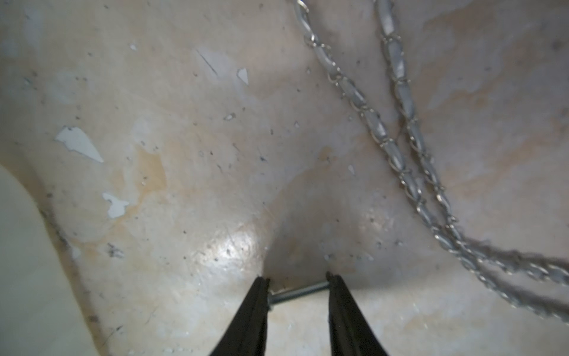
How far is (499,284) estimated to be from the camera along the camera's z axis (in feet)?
0.304

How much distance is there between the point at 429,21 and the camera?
71 mm

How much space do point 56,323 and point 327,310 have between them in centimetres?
13.6

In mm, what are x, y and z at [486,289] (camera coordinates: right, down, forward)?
(94, 50, 94)

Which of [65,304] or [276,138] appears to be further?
[65,304]

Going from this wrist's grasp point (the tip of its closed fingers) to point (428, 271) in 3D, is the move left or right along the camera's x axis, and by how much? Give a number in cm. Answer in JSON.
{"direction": "right", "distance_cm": 6.5}

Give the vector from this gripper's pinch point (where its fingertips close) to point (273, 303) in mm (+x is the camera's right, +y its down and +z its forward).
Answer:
(-7, 7, 2)

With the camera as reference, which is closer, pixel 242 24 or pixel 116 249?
pixel 242 24

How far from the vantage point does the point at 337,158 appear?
0.083 m

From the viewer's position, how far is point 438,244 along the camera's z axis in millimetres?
90

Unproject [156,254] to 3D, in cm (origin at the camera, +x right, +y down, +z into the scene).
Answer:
(-6.4, 3.6, 9.7)

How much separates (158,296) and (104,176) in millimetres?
61

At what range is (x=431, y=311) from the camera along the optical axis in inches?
3.85

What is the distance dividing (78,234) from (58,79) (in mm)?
65

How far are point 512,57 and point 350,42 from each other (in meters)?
0.060

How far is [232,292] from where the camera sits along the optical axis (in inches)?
3.95

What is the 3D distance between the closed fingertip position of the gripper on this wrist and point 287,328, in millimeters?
25

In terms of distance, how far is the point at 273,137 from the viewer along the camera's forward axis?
0.083m

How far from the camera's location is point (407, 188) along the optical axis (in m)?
0.084

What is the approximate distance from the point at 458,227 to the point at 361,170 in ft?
0.162

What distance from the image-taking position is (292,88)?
0.078m

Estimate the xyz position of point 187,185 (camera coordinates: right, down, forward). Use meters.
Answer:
(-0.044, 0.004, 0.089)

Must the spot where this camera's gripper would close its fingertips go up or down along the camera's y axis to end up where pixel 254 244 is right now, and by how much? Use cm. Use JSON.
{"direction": "up", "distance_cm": 2.1}

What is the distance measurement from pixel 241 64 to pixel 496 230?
0.415ft
